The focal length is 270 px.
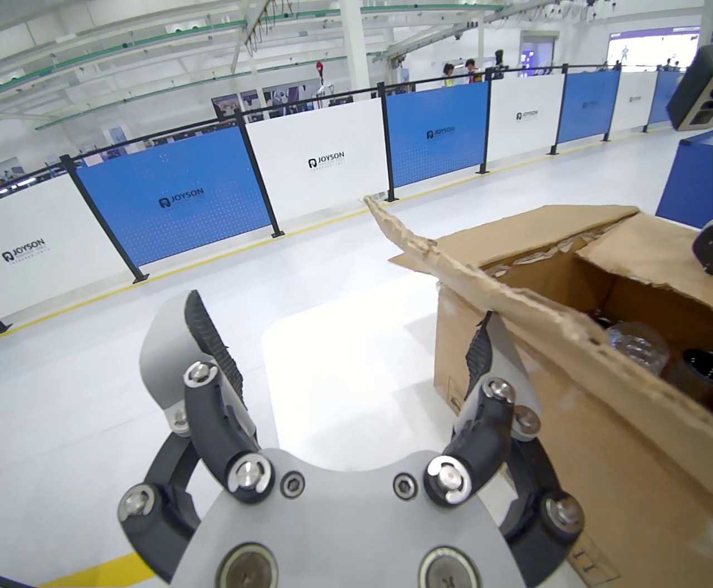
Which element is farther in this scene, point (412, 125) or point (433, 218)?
point (412, 125)

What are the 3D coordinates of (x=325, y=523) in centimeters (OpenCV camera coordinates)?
(-0.4, 4.4, 5.1)

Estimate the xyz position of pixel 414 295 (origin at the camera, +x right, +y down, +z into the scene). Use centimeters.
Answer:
(12.9, -0.8, 50.5)

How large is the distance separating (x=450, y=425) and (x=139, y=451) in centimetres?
135.0

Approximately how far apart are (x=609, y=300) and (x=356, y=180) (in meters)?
2.970

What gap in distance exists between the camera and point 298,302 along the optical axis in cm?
177.7

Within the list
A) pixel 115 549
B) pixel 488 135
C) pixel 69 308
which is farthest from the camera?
pixel 488 135

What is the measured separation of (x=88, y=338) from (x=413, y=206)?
3.150 metres

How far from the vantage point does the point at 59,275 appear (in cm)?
231.0

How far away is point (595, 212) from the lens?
0.319 m

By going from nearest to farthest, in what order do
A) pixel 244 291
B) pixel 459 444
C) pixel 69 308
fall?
pixel 459 444 < pixel 244 291 < pixel 69 308

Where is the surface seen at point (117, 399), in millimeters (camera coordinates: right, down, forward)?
(-1193, 517, 1327)

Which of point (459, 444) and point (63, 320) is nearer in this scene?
point (459, 444)

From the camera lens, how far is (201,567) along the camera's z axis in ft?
0.149

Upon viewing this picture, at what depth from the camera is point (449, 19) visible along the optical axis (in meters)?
4.066

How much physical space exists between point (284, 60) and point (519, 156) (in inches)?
151.53

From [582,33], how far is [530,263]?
7313mm

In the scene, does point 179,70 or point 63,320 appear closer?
point 63,320

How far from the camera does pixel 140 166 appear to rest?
7.170 ft

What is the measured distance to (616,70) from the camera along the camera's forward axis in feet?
11.273

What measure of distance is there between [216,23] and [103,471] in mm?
5486

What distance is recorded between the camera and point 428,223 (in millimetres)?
2498

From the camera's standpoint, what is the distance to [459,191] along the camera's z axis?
3127 mm
